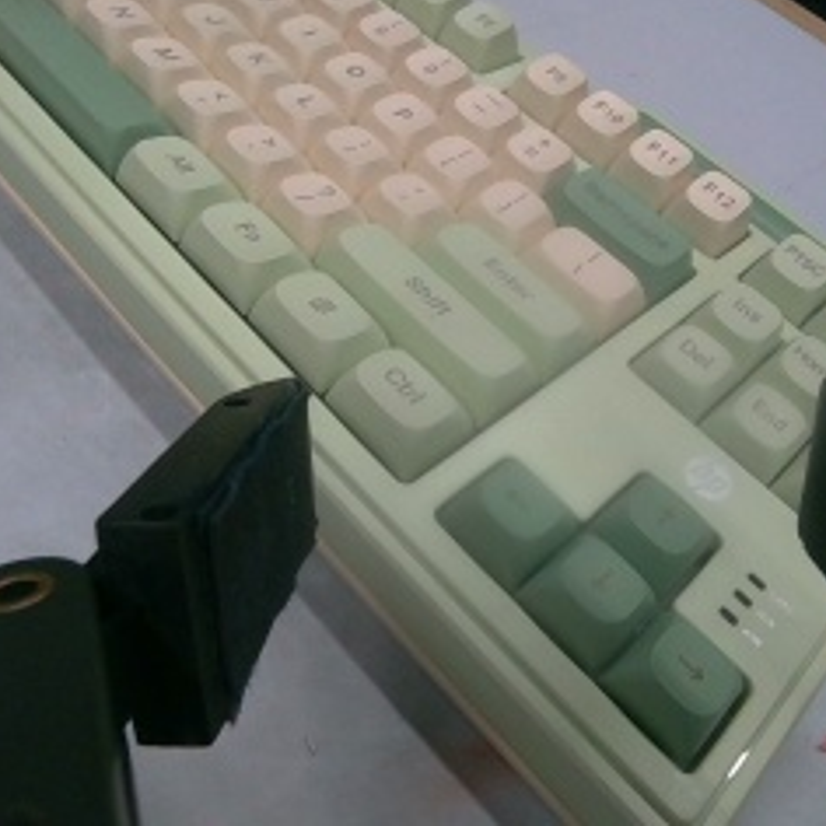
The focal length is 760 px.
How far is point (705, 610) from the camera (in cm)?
13.3
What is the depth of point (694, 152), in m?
0.217
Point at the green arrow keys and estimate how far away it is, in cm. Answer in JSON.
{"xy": [600, 593], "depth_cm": 12.3}
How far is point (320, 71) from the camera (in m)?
0.191
